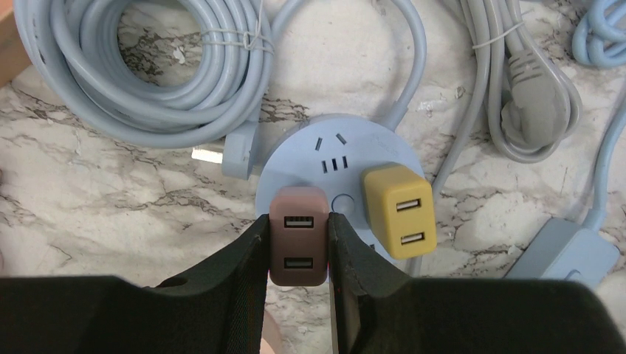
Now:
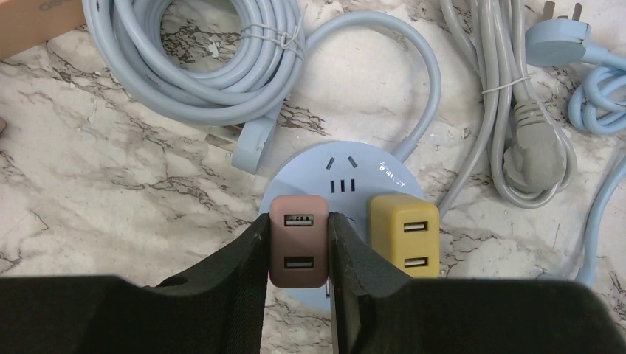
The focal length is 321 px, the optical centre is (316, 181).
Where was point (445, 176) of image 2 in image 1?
[442, 141]
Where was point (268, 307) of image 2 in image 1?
[284, 294]
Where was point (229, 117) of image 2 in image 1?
[208, 137]
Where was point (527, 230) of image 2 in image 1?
[533, 180]
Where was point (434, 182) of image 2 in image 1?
[431, 149]
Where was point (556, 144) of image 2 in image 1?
[556, 97]
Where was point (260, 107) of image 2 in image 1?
[238, 116]
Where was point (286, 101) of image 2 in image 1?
[265, 96]
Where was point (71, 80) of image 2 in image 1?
[48, 116]
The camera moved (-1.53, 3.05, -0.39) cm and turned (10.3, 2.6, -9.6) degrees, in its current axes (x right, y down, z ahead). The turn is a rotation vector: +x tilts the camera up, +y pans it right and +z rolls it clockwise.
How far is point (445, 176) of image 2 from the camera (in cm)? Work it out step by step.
Same point in image 1: (442, 141)
Lens distortion: small
Corrected for the turn = (442, 141) rotated by (-10.3, -2.6, 9.6) degrees = (425, 219)
Disparity in y = 219 - 176 = 43 px
Pixels from centre = 219 - 181 = 38 px
Depth = (focal length · move down - pixels from centre · move ahead) / disparity = (321 · 3.05 - 38 · (-0.39)) / 43 = (979.05 - (-14.82)) / 43 = 993.87 / 43 = 23.1 cm
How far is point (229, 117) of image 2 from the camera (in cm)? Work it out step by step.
Same point in image 1: (208, 137)
Lens distortion: small
Corrected for the turn = (208, 137) rotated by (-10.3, -2.6, 9.6) degrees = (197, 176)
Disparity in y = 176 - 117 = 59 px
Pixels from centre = 176 - 181 = -5 px
Depth = (focal length · move down - pixels from centre · move ahead) / disparity = (321 · 3.05 - (-5) · (-0.39)) / 59 = (979.05 - 1.95) / 59 = 977.1 / 59 = 16.6 cm
